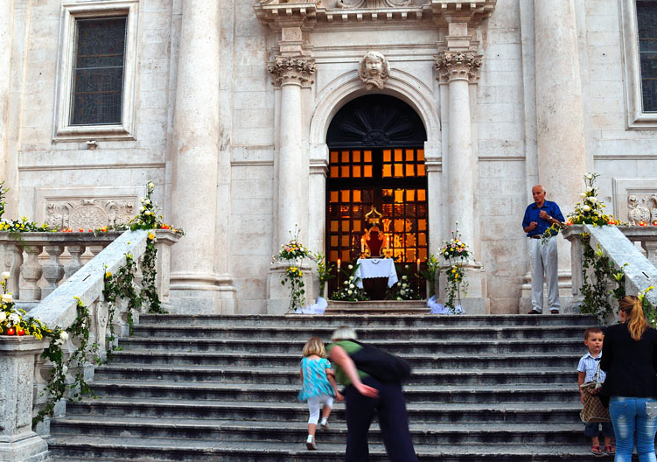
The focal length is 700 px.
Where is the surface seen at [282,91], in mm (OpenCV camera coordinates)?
(-969, -2947, 14792)

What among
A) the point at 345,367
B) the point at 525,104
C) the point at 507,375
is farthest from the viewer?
the point at 525,104

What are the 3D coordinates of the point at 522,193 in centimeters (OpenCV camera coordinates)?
(394, -75, 1388)

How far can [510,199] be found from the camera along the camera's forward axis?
13.9 meters

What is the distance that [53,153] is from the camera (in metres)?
15.5

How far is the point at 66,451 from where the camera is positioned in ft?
24.6

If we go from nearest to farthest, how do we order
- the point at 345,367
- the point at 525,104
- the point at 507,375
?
1. the point at 345,367
2. the point at 507,375
3. the point at 525,104

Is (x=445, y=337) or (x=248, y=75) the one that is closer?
(x=445, y=337)

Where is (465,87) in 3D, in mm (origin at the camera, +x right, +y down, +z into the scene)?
(2830, -2946, 14190)

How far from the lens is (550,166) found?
44.2 ft

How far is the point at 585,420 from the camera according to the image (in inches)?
261

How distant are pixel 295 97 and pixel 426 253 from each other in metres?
4.29

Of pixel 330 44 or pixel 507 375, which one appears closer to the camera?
pixel 507 375

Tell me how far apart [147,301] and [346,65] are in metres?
6.83

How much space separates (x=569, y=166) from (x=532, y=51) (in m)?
2.65

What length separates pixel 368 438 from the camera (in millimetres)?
7335

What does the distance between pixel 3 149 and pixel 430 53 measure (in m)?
9.37

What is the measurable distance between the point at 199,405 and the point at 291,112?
313 inches

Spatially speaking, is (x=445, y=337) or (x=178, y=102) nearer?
(x=445, y=337)

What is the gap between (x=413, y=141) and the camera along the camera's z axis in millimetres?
14966

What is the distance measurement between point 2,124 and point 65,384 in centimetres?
915

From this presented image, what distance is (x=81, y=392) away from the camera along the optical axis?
8.54 m

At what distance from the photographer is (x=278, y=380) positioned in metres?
8.67
